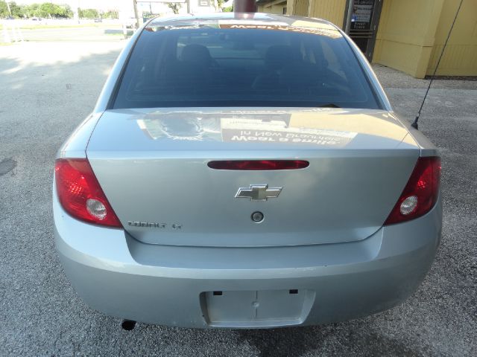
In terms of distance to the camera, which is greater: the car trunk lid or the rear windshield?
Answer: The rear windshield.
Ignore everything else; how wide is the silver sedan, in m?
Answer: Approximately 1.6 meters.
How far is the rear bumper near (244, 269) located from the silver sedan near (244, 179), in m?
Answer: Approximately 0.4 meters.
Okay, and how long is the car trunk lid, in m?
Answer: Approximately 1.2 meters.
